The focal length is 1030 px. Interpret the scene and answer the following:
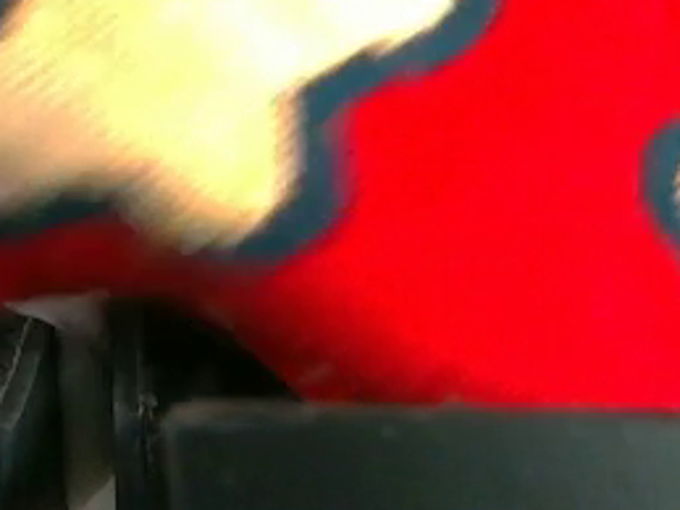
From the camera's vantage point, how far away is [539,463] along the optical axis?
3.3 cm

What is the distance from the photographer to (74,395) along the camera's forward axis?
0.331 ft

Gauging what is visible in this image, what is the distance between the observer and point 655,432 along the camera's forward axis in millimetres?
33

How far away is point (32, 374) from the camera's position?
0.288 ft

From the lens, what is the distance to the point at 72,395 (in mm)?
101

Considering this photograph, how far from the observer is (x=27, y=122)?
9.1 cm

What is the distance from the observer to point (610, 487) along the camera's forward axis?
0.107 feet

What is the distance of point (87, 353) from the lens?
3.95 inches
